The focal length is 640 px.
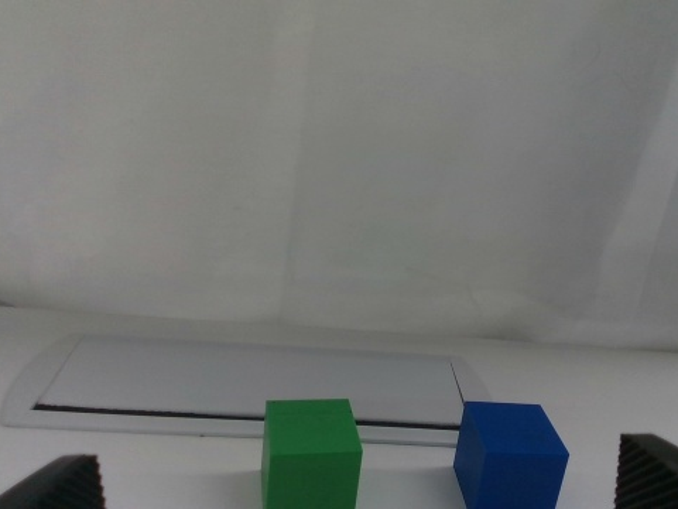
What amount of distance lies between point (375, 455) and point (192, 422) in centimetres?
12.0

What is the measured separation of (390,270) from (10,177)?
31.2 cm

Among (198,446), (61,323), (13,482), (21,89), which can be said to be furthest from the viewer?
(61,323)

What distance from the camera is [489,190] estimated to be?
1.745 ft

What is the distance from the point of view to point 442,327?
1.915 feet

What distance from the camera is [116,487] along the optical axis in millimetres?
367

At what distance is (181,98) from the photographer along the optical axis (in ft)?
1.610

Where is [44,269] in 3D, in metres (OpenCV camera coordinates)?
(-0.244, 0.012, 0.549)

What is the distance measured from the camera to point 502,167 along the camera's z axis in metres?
0.524

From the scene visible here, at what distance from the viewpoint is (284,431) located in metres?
0.331

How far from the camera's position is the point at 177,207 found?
20.77 inches

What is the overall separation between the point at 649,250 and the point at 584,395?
0.502 feet

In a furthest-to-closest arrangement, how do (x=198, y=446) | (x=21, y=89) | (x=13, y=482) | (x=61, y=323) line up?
1. (x=61, y=323)
2. (x=21, y=89)
3. (x=198, y=446)
4. (x=13, y=482)

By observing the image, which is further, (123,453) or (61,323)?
(61,323)

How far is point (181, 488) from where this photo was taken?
0.371 meters

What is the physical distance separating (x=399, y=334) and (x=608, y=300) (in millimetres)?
196

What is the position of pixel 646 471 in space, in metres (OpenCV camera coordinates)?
(0.051, 0.036, 0.104)

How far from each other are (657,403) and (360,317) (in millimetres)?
254

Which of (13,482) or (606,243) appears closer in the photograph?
(13,482)

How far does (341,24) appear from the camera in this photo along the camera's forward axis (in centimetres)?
47.1

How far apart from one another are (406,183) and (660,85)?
21.8cm

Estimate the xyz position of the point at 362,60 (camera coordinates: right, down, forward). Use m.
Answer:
(0.018, -0.146, 0.482)

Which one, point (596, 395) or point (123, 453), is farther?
point (596, 395)
